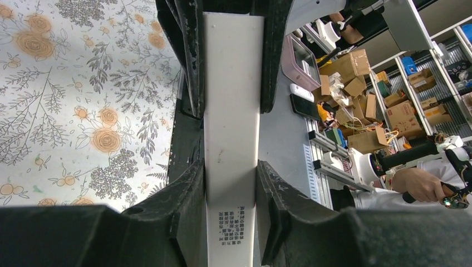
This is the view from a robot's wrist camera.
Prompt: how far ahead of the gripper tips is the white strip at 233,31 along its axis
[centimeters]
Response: 2.2 cm.

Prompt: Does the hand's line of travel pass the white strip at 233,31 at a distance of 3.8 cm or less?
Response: No.

